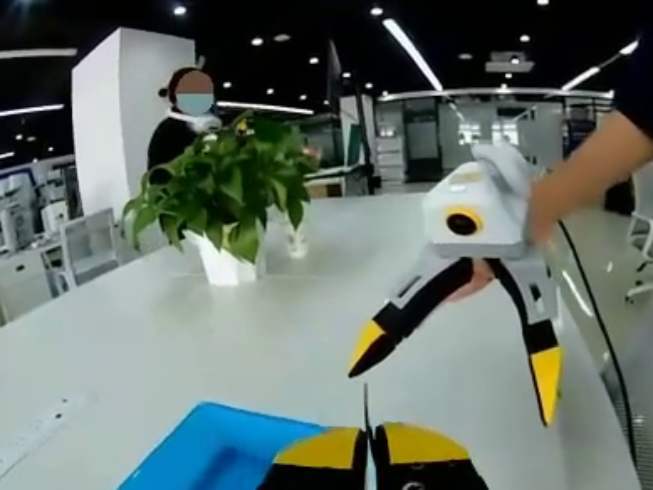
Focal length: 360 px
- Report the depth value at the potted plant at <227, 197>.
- From the lens, the potted plant at <227, 197> is about 611 millimetres away.
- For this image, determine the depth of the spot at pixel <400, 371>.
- The range from the camera to the spot at pixel <400, 371> is 362 millimetres.
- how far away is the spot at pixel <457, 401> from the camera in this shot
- The spot at pixel <457, 401> lies at roughly 296 millimetres from the camera.
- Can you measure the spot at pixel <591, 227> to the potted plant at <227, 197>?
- The distance from the spot at pixel <591, 227> to the potted plant at <227, 197> is 4228 millimetres.
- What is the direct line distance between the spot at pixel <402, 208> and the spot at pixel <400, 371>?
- Between the spot at pixel <402, 208> and the spot at pixel <400, 371>, the distance is 1030 millimetres.
